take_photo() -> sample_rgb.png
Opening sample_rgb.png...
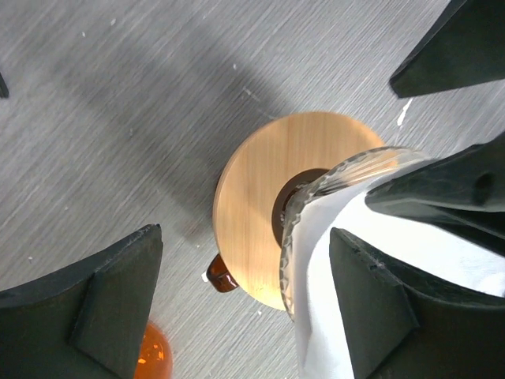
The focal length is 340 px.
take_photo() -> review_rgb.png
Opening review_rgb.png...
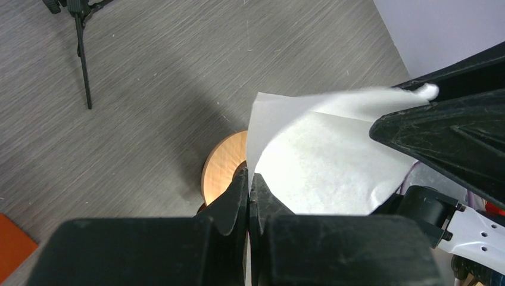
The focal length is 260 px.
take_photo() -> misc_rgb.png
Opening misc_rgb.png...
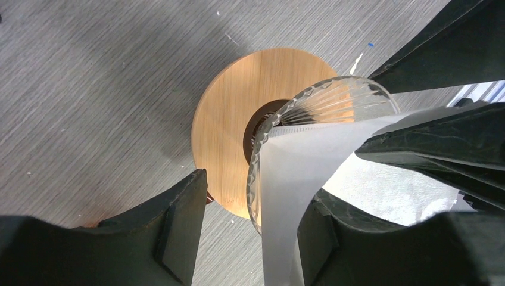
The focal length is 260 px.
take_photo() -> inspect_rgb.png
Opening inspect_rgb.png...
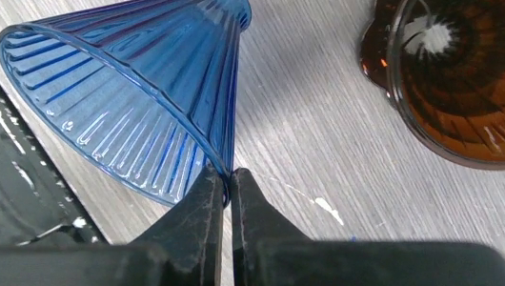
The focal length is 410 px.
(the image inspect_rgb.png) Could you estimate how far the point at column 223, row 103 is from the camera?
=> The camera is 0.137 m from the point at column 223, row 103.
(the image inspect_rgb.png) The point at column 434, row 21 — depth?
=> The point at column 434, row 21 sits about 0.249 m away.
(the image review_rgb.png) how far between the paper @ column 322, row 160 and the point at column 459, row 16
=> 0.487 m or so.
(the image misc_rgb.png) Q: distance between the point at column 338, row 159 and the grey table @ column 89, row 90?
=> It's about 0.213 m.
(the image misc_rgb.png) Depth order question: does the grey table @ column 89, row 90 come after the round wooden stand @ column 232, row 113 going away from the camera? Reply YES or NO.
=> YES
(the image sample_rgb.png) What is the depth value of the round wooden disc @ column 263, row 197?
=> 0.188 m, roughly.
